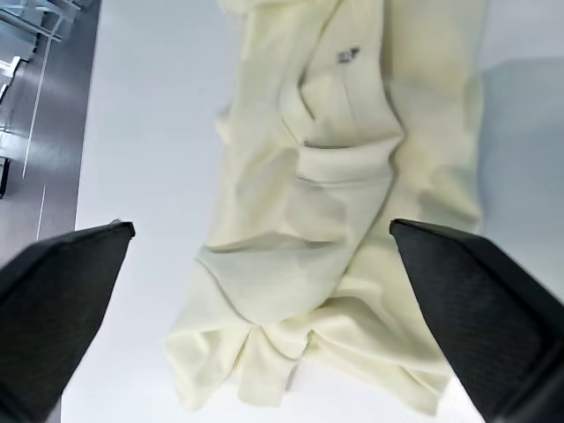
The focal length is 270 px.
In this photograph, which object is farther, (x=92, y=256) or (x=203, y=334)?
(x=203, y=334)

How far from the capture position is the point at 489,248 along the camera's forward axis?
0.062 metres

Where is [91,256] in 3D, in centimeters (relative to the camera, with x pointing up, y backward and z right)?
(-0.9, -7.6, -5.4)

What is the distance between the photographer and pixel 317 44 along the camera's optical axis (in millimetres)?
195

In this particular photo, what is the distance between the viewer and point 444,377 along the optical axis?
12.1 cm

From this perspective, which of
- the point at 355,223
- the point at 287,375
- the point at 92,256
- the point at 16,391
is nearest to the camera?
the point at 16,391

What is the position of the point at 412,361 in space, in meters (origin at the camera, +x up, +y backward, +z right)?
(-0.065, -0.126, 0.062)

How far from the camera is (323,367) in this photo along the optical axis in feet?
0.527

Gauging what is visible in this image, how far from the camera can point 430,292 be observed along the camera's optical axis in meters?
0.076

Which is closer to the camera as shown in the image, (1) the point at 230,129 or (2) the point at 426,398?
(2) the point at 426,398

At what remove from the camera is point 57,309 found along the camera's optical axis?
2.46 inches

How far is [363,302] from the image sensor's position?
14.8 centimetres

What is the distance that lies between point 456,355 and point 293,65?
0.680 ft

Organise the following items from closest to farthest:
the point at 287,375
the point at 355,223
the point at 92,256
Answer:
the point at 92,256, the point at 355,223, the point at 287,375

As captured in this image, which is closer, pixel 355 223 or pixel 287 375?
pixel 355 223

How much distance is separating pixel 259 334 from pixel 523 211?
160 mm

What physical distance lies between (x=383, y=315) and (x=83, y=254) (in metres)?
0.134

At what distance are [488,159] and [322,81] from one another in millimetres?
110

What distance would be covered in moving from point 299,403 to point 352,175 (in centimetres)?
14.4

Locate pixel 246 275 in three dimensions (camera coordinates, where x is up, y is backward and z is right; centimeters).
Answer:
(-3.5, -18.1, -2.4)

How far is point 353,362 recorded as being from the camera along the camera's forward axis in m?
0.146

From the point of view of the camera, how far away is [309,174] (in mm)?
135

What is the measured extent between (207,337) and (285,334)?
0.066m
